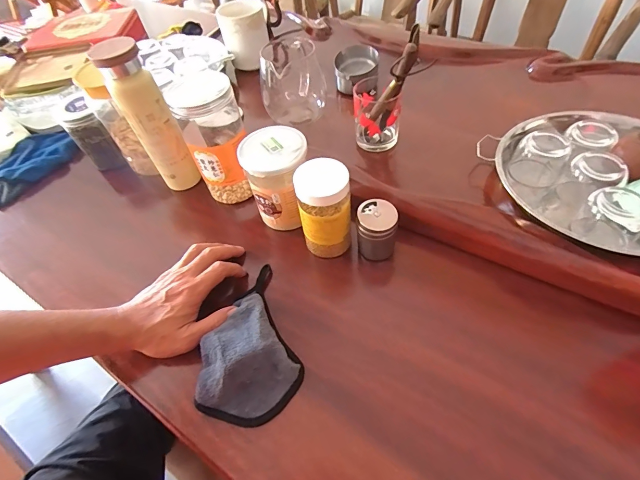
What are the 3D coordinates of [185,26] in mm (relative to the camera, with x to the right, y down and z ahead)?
(-302, -479, 790)

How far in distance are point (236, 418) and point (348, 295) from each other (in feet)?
0.60

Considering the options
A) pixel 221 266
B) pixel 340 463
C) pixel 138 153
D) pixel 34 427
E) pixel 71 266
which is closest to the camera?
pixel 340 463

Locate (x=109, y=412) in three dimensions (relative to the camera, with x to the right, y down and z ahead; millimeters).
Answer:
(-315, 257, 526)

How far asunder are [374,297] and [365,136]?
235mm

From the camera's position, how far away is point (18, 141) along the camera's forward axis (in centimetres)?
58.0

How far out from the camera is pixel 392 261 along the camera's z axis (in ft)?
1.48

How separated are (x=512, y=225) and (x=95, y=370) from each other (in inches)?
43.65

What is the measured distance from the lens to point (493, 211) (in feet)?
1.38

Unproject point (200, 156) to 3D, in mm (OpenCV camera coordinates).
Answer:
(-152, -106, 447)

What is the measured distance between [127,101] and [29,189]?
0.883ft

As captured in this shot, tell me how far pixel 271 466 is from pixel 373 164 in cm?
40.5

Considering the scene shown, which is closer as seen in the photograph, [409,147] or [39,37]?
[409,147]

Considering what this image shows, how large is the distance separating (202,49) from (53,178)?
33.1 cm

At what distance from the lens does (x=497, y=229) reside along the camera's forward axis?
0.42 m

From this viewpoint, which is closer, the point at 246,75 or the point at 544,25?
the point at 246,75

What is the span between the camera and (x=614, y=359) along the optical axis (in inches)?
14.03

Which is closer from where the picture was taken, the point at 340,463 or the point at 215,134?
the point at 340,463

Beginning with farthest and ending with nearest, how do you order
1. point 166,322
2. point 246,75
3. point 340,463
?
point 246,75 > point 166,322 > point 340,463

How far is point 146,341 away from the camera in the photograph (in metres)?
0.37

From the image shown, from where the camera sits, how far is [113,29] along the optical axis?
77.4cm

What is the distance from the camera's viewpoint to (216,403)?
347mm

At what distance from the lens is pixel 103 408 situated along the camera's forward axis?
531mm
